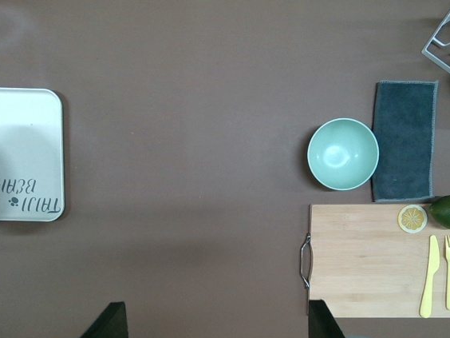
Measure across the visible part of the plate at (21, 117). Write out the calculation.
Physical size: about 26.4 cm
Edges: (23, 89), (23, 220)
Apparent size = 220 - 89 = 131 px
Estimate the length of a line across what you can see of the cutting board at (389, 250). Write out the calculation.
Physical size: about 23.3 cm
Edges: (389, 316), (390, 204)
Apparent size = sqrt((390 - 389)^2 + (316 - 204)^2) = 112 px
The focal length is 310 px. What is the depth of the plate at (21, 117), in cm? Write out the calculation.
Depth = focal length * physical size / apparent size = 310 * 26.4 / 131 = 62.5 cm
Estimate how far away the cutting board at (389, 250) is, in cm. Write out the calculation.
Depth = focal length * physical size / apparent size = 310 * 23.3 / 112 = 64.5 cm
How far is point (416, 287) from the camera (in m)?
0.631
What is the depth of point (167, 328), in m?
0.650
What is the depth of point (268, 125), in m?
0.614
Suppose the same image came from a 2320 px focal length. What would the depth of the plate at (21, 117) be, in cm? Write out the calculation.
Depth = focal length * physical size / apparent size = 2320 * 26.4 / 131 = 467.5 cm
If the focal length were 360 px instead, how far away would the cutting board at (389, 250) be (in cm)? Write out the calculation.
Depth = focal length * physical size / apparent size = 360 * 23.3 / 112 = 74.9 cm
